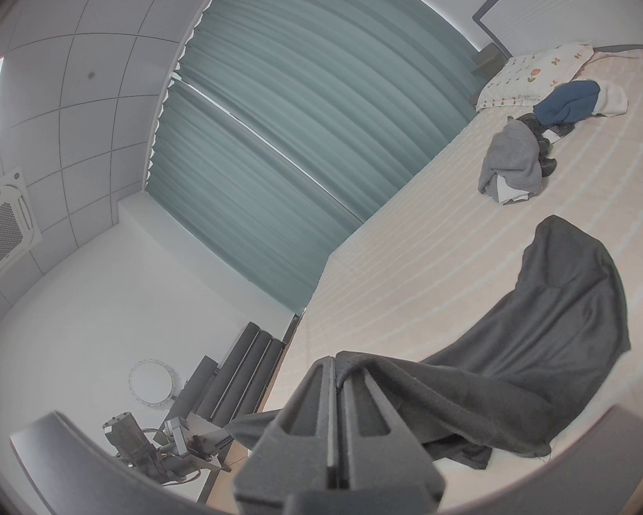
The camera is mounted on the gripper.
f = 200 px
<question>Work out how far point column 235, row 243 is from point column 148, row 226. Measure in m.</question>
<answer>~1.2 m</answer>
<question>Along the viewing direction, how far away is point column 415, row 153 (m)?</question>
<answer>~1.4 m</answer>
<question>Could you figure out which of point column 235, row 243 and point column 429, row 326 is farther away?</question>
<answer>point column 235, row 243</answer>
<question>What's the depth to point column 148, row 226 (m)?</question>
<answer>~2.1 m</answer>
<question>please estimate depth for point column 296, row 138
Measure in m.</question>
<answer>~1.5 m</answer>
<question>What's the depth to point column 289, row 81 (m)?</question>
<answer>~1.3 m</answer>
